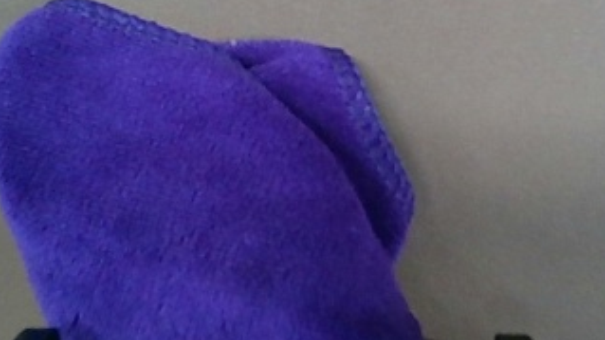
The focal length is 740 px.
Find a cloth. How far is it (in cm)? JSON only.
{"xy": [213, 230], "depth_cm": 14.5}
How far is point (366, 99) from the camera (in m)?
0.173
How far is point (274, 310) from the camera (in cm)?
13.8
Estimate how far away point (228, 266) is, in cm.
14.1
